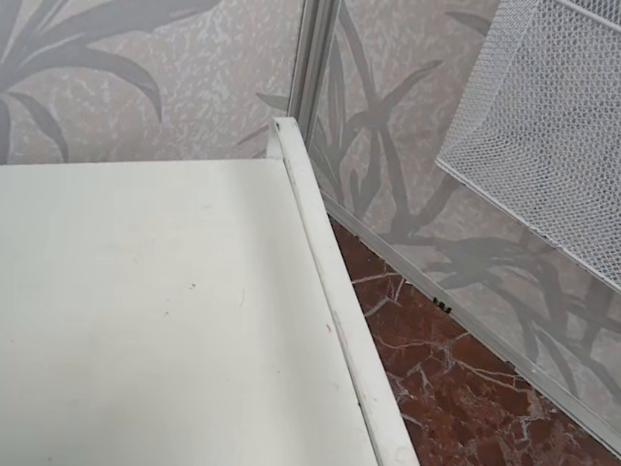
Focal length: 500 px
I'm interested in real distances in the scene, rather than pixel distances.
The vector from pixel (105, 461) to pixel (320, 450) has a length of 3 inches.
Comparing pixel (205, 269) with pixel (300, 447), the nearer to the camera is pixel (300, 447).
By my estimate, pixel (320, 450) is 7 inches from the camera.
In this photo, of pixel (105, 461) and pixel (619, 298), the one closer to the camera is pixel (105, 461).
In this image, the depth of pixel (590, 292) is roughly 24 inches.
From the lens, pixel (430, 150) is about 27 inches away.
